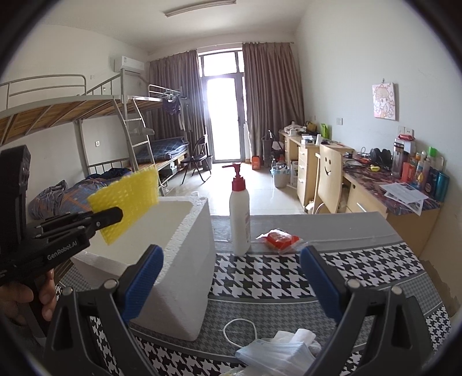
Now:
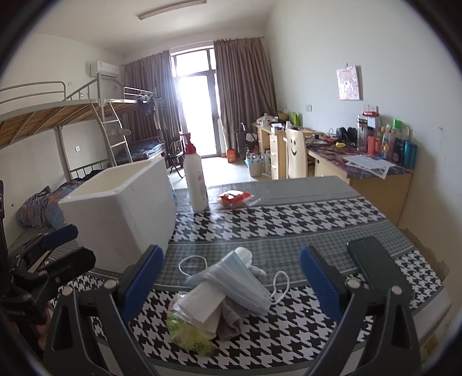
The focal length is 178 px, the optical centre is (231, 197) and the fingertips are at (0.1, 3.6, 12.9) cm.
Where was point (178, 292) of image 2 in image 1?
[225, 363]
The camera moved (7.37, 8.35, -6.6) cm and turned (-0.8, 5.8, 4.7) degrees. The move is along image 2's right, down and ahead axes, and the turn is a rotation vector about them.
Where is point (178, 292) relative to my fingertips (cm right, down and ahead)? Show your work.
In image 1: (225, 363)
Lens distortion: too large to triangulate
Estimated depth: about 21.1 cm
Right of the camera: about -7.3 cm
Down from the camera: about 13.1 cm
Offset = (right, down, depth) - fingertips = (-7.3, 13.1, 21.1) - (0.1, 3.6, 12.9) = (-7.4, 9.5, 8.2) cm
Between the fingers? no
